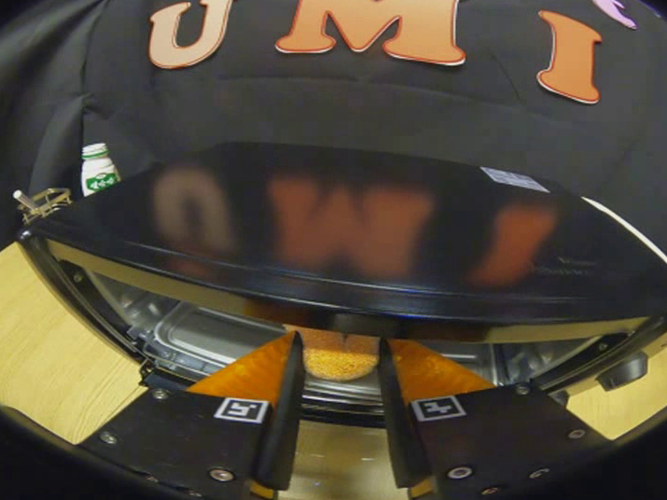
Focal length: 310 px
Verify: the food near [340, 356] has smaller depth from the camera than point [112, 128].
Answer:
Yes.
Point [149, 401] to the food near [340, 356], how far (m)? Tell me briefly.
Answer:
Roughly 0.107 meters in a straight line.
Next: depth of point [349, 53] minus depth of point [149, 401]. (in m) Tell me briefly.
Answer:
Depth difference is 0.373 meters.
From the camera, how far is point [193, 40] (m)? Tell me briefly.
Answer:
That's 0.458 meters.
Camera distance of point [276, 268] (m)? Tell me briefly.
Answer:
0.107 meters or so.
the depth at point [258, 260] (m)? Tell me briefly.
Answer:
0.109 meters from the camera.
Let me know the depth of point [511, 76]. (in m) Tell me briefly.
Answer:
Maybe 0.403 meters.
